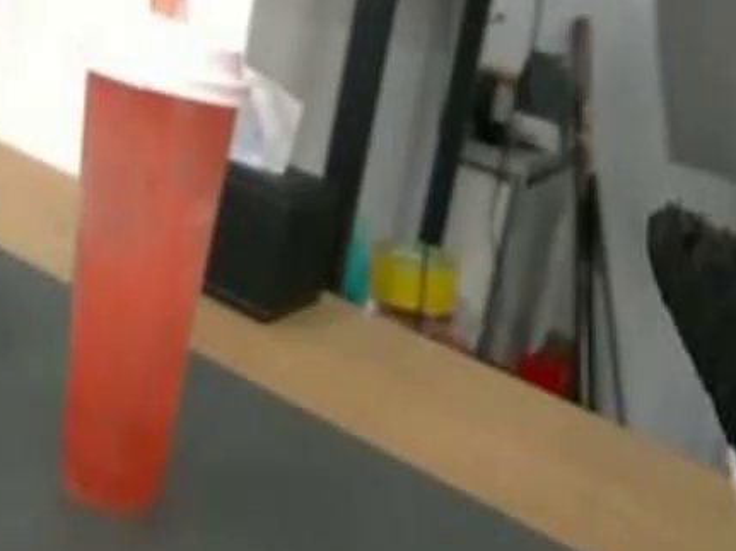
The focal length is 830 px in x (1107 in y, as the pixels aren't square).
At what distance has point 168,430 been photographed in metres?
0.450

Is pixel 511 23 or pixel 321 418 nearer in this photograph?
pixel 321 418

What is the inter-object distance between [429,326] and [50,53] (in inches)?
21.98

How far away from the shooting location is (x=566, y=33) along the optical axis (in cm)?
283.7

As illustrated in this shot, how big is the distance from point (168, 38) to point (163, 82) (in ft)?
0.058

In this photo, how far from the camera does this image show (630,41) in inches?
109.26

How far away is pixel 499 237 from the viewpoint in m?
1.952

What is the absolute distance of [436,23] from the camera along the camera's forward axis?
1457 millimetres

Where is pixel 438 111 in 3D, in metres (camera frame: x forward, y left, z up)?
(1.538, -0.122, 0.227)

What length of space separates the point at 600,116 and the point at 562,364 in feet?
2.092

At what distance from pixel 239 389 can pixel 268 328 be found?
0.140m

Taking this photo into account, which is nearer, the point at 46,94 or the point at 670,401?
the point at 46,94

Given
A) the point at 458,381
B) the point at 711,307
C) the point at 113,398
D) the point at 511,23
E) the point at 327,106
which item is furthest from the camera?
the point at 511,23

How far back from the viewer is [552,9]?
285.4cm

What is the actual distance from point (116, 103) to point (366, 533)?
0.266 m

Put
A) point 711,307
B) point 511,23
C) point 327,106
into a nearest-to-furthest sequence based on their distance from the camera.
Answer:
point 711,307 < point 327,106 < point 511,23

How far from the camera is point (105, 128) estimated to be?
0.382 m

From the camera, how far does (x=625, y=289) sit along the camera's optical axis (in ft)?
9.444

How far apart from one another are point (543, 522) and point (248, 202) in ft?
1.033

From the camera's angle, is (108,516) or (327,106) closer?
(108,516)

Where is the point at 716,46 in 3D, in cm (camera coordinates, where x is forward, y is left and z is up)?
(175.2, -68.7, 34.7)

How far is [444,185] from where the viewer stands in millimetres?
1520

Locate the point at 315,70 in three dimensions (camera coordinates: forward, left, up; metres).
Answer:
(1.058, 0.070, 0.198)
